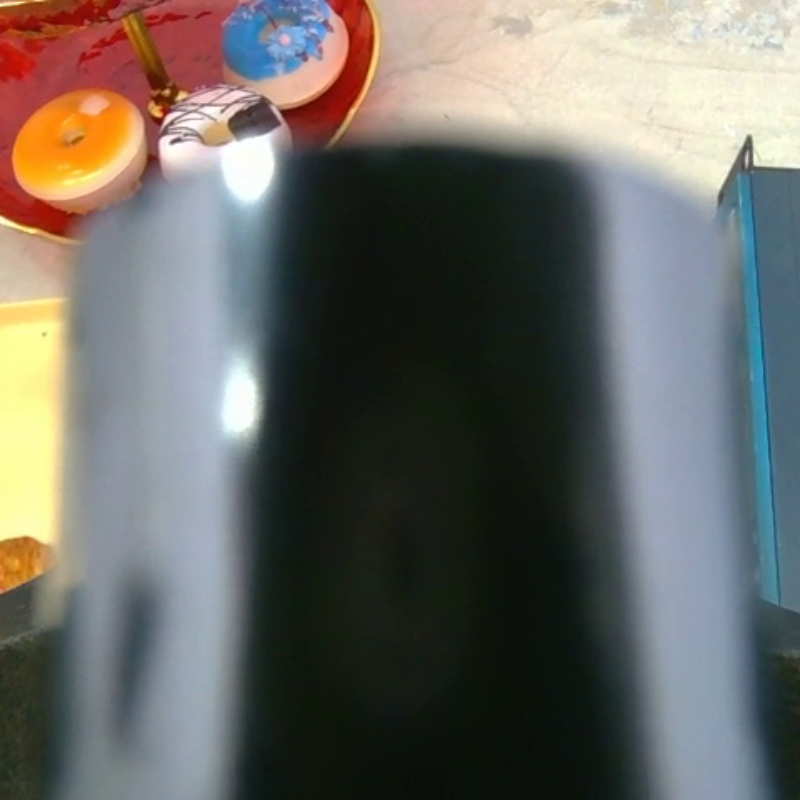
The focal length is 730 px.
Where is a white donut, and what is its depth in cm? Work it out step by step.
Location: (224, 115)
Opposite edges: (159, 140), (276, 110)
Apparent size = √((276 - 159)² + (140 - 110)²) = 121 px
Actual size ≈ 6.1 cm
Distance from the camera = focal length · actual size / apparent size = 730 · 6.1 / 121 = 36.8 cm
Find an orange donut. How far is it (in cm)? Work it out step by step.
Location: (80, 142)
Opposite edges: (16, 173), (144, 130)
Apparent size = √((144 - 16)² + (173 - 130)²) = 135 px
Actual size ≈ 6.7 cm
Distance from the camera = focal length · actual size / apparent size = 730 · 6.7 / 135 = 36.2 cm
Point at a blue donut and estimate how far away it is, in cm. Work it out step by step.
Location: (282, 40)
Opposite edges: (224, 40), (322, 40)
Apparent size = 322 - 224 = 98 px
Actual size ≈ 5.2 cm
Distance from the camera = focal length · actual size / apparent size = 730 · 5.2 / 98 = 38.7 cm
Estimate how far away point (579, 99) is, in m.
0.386
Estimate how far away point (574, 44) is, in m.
0.401
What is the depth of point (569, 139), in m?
0.359
